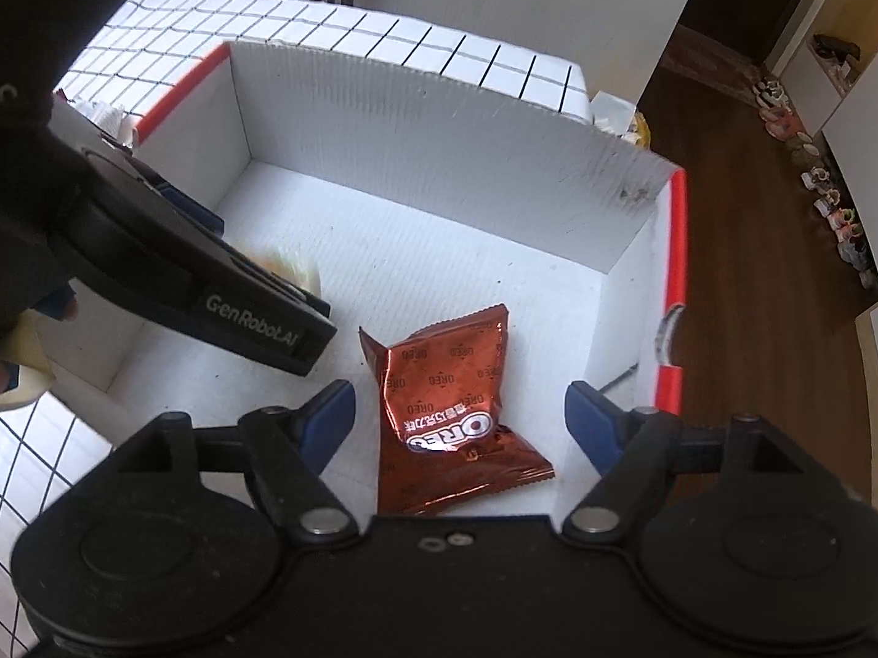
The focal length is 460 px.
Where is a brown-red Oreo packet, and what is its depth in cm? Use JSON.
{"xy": [446, 450], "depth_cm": 20.0}
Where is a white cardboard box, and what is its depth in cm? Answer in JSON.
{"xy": [435, 197], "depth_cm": 30.2}
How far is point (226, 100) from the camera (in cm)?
25.3
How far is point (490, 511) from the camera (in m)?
0.22
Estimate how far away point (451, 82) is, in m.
0.23
